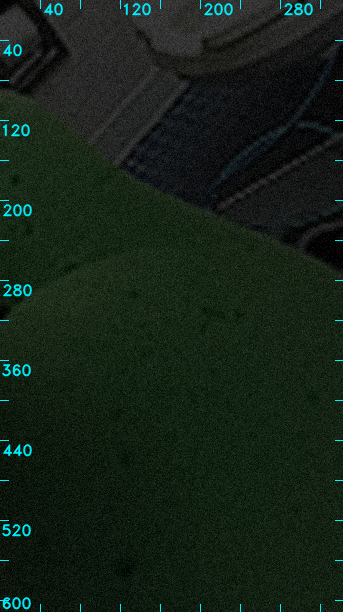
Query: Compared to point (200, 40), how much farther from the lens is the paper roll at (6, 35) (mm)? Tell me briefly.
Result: Close to 310 mm.
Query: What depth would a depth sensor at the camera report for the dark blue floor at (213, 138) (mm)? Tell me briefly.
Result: Somewhere near 1027 mm.
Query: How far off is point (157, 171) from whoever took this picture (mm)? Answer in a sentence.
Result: It's roughly 1073 mm from the lens.
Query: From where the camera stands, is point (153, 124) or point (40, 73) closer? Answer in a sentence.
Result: The closer one is point (40, 73).
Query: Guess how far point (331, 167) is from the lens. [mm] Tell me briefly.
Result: 475 mm, roughly.
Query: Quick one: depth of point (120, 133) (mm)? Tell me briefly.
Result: 1085 mm.
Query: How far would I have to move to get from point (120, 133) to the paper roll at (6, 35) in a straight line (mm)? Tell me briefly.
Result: Close to 343 mm.
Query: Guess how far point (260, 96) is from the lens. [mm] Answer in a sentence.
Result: I'd estimate 1019 mm.
